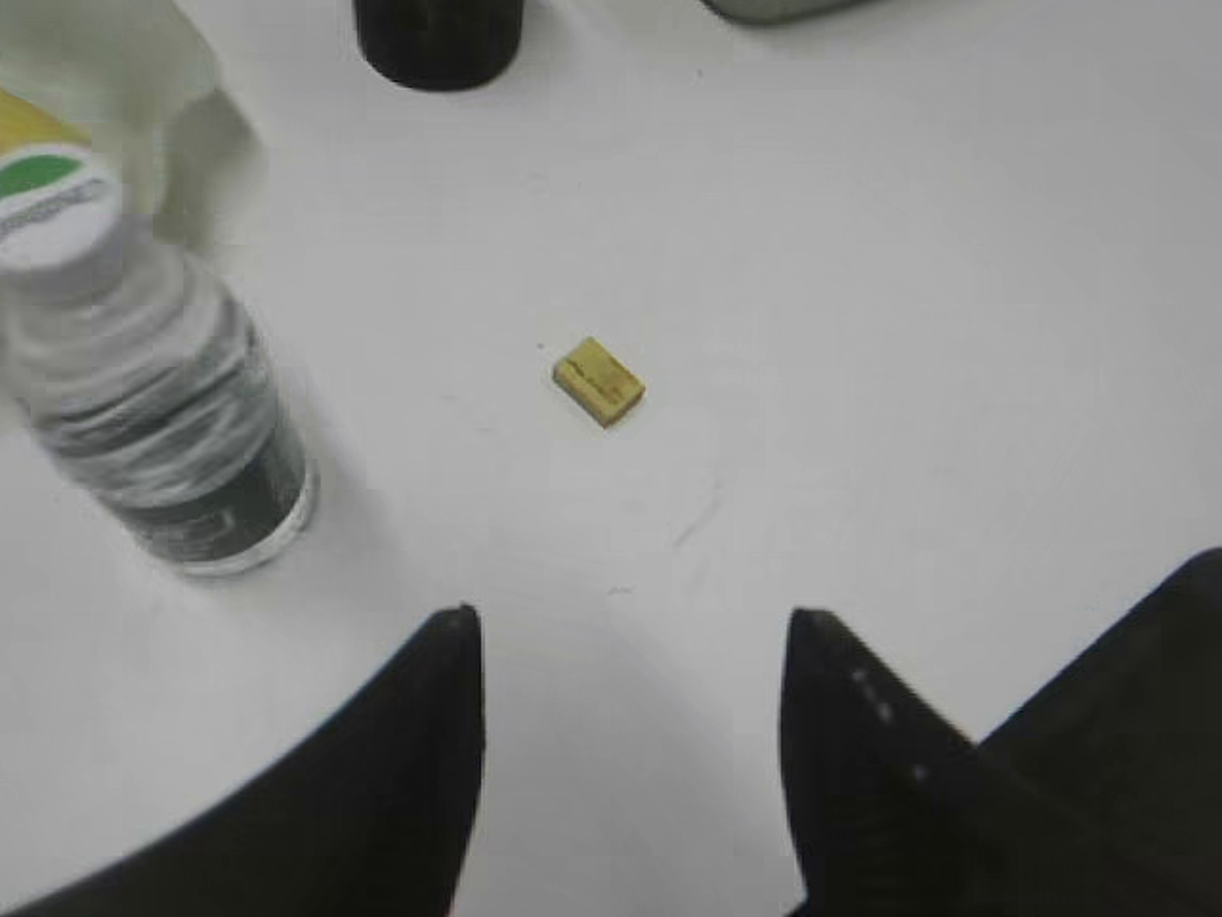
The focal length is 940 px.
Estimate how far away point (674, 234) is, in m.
0.411
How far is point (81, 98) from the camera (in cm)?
39.8
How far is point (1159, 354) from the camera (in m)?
0.415
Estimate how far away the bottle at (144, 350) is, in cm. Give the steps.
Physical size ≈ 5.9 cm
Edges: (44, 448), (217, 280)
Size in the image = √((217 - 44)² + (448 - 280)²) = 241 px
Depth = focal length × physical size / size in the image = 940 × 5.9 / 241 = 23.0 cm
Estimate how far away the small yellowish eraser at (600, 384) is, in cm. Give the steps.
Physical size ≈ 3.2 cm
Edges: (568, 353), (627, 411)
Size in the image = √((627 - 568)² + (411 - 353)²) = 83 px
Depth = focal length × physical size / size in the image = 940 × 3.2 / 83 = 36.2 cm
